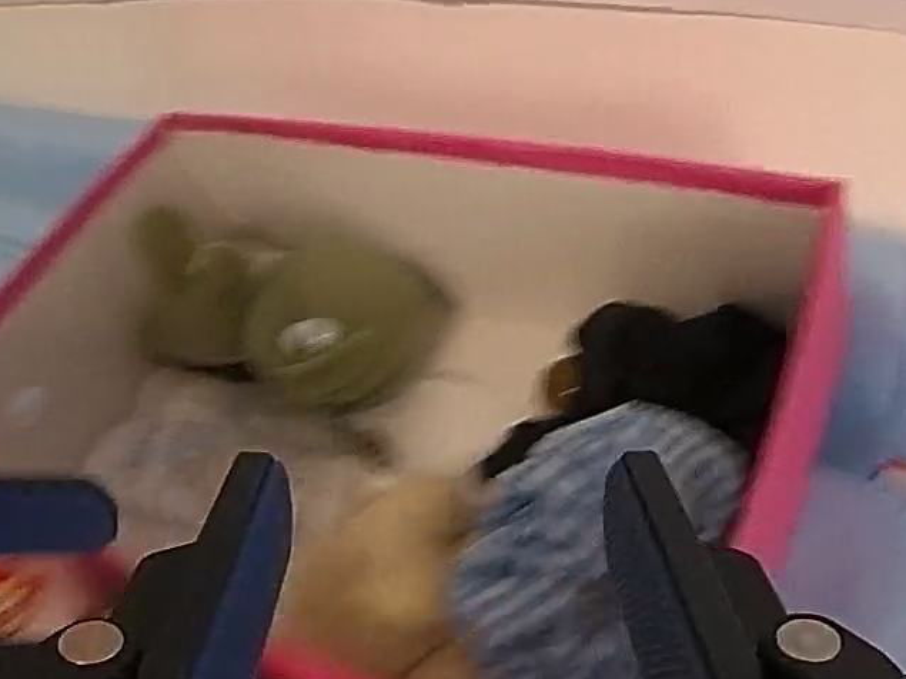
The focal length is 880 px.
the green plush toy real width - 54 mm
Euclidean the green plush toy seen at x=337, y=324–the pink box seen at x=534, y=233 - 76 mm
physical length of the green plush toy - 116 mm
